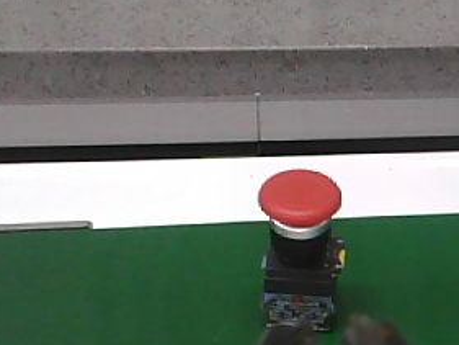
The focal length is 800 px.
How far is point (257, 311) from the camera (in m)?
0.400
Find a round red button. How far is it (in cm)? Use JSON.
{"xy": [298, 198], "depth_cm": 35.8}
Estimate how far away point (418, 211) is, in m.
0.575
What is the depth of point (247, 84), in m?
0.593
